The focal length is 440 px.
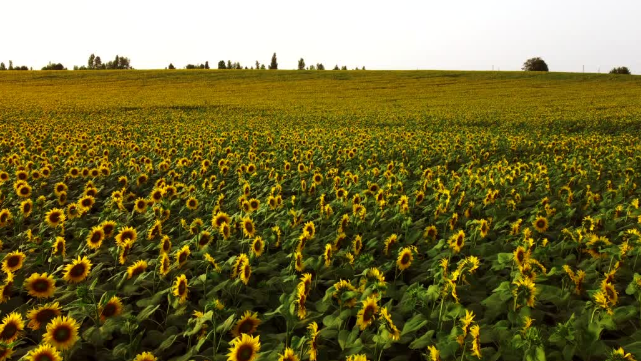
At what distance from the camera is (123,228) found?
3.98m

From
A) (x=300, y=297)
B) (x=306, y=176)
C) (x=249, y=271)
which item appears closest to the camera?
(x=300, y=297)

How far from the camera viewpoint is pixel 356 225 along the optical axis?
4.93m

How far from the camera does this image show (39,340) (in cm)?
307

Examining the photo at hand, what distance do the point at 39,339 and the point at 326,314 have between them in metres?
2.05

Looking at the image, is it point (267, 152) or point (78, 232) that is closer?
point (78, 232)

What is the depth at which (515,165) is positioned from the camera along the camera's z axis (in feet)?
26.5

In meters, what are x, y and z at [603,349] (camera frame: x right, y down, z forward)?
(1.54, 0.92, 2.46)

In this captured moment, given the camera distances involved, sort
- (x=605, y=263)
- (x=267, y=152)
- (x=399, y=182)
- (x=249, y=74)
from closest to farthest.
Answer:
(x=605, y=263) → (x=399, y=182) → (x=267, y=152) → (x=249, y=74)

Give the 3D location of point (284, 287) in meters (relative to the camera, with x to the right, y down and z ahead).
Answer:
(-0.30, 0.89, 3.65)

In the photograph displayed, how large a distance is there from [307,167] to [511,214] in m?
3.75

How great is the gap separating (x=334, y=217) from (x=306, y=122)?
600 inches

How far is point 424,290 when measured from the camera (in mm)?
3246

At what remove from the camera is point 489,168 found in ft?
27.4

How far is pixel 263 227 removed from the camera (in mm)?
5113

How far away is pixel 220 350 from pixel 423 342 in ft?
4.25

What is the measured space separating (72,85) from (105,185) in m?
48.4

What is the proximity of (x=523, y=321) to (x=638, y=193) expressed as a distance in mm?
5553

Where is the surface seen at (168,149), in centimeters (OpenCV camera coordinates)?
(-348, -70, 988)

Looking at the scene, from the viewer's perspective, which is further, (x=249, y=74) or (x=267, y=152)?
(x=249, y=74)

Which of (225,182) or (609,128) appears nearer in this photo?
(225,182)

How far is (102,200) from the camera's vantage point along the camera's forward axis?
655 cm

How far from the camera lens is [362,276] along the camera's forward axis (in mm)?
3535
